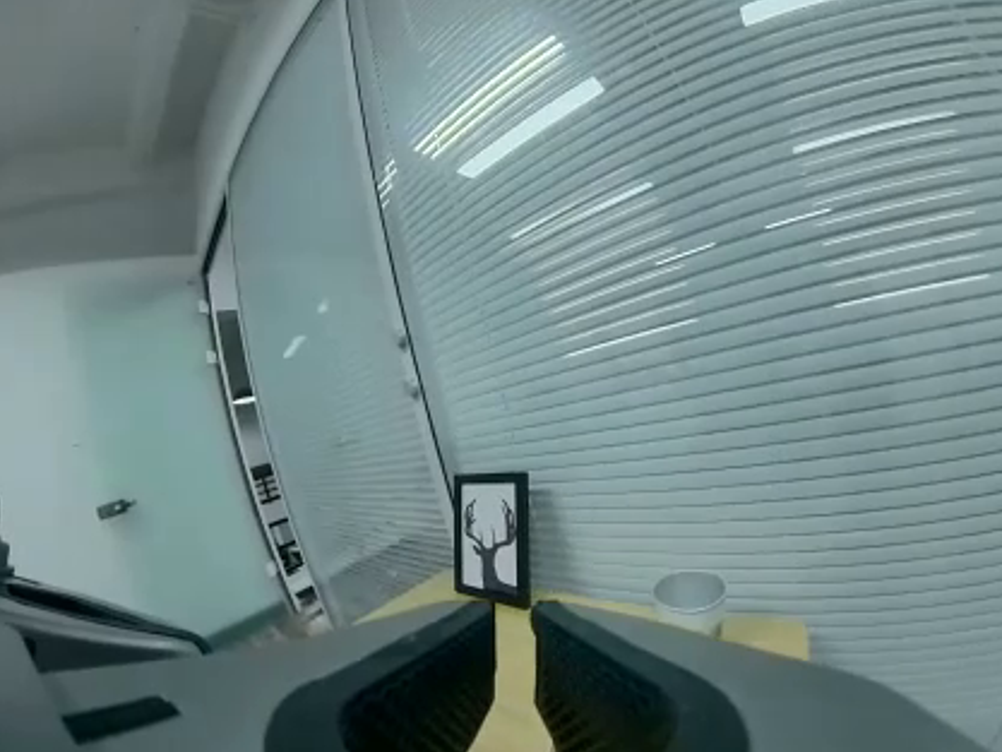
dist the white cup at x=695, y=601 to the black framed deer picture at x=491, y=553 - 31 centimeters
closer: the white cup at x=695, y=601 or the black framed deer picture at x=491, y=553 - The white cup
